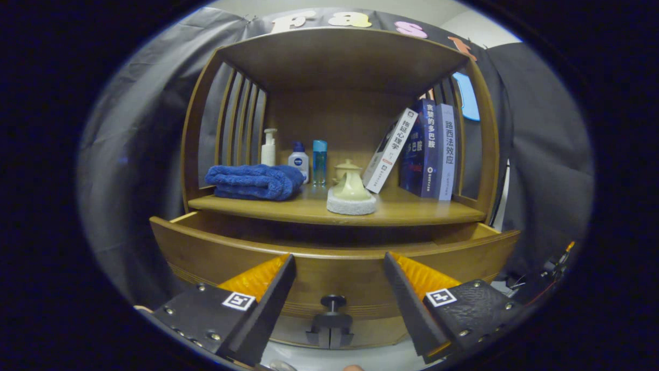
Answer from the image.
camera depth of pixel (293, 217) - 227 millimeters
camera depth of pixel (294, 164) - 496 millimeters
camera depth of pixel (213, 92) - 528 millimeters
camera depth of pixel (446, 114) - 295 millimeters
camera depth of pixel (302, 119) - 548 millimeters
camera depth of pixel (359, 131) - 544 millimeters
